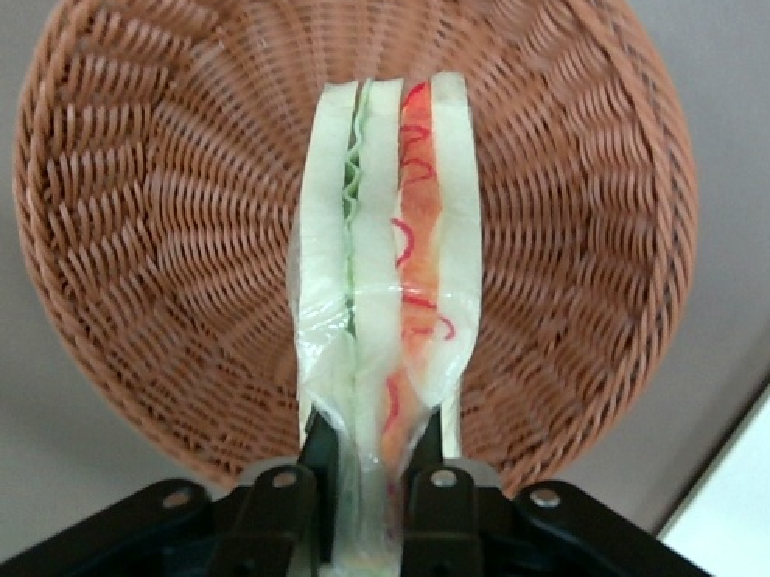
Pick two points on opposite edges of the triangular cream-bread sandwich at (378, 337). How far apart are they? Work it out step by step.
True span ≈ 4.2 cm
Edges: (294, 337), (476, 337)
Apparent span = 476 − 294 = 182 px
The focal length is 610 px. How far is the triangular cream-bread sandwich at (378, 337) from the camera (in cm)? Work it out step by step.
Depth = focal length × true span ÷ apparent span = 610 × 4.2 ÷ 182 = 14.1 cm
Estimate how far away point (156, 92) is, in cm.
28.4
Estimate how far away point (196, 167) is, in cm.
29.3
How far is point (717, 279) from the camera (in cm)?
30.5
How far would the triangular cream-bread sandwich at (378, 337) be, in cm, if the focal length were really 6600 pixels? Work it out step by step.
Depth = focal length × true span ÷ apparent span = 6600 × 4.2 ÷ 182 = 152.3 cm
